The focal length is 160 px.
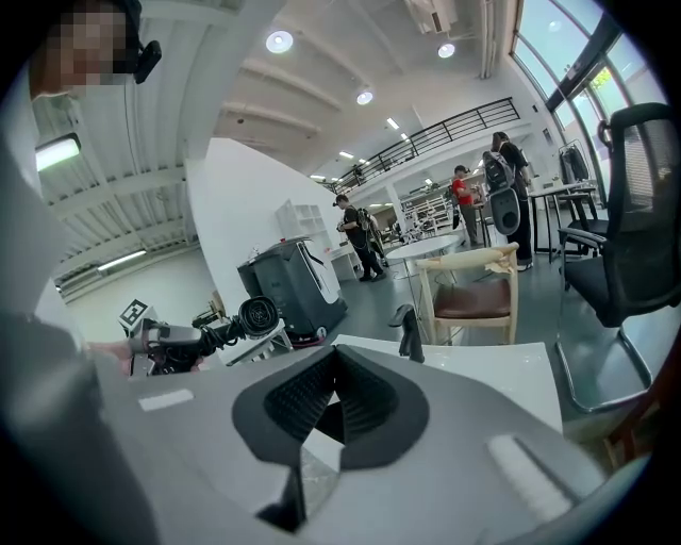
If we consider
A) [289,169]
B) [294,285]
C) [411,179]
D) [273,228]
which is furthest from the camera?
[411,179]

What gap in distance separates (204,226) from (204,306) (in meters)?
3.259

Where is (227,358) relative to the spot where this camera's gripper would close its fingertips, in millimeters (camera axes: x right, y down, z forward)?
(-649, 491, 684)

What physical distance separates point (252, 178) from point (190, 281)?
3084mm

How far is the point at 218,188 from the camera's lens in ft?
6.939

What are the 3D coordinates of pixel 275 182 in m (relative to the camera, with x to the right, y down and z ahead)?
(-1.268, -1.782, 3.016)

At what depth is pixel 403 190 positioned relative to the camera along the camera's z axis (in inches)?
216.93

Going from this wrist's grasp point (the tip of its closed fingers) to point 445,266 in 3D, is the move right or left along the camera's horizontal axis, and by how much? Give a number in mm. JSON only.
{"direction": "right", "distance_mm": 385}

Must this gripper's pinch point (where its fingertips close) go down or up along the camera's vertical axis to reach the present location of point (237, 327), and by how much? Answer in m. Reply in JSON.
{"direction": "down", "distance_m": 0.061}

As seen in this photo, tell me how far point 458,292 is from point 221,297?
6.629ft

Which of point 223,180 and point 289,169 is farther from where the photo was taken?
point 289,169

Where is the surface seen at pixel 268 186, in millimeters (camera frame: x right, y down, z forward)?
(-1342, -1622, 2886)

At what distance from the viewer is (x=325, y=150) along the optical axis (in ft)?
19.144

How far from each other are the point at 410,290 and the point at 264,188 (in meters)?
3.103

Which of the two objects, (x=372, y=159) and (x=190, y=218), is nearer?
(x=190, y=218)

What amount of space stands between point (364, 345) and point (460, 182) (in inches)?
124.88

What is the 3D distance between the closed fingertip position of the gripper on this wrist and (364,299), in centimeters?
223.6

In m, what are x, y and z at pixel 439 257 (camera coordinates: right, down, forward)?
(0.371, -0.039, 0.517)

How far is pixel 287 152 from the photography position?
5.740 m

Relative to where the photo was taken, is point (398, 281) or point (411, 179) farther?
point (411, 179)

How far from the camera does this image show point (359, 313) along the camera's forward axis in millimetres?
1900

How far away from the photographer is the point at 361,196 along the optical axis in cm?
596.6

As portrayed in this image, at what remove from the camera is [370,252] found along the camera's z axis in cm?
277.9

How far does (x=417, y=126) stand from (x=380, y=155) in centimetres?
177.0

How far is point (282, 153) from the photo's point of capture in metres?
5.688

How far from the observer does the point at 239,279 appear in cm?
161.7

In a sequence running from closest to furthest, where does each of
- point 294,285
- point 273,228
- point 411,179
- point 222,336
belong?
point 222,336 < point 294,285 < point 273,228 < point 411,179
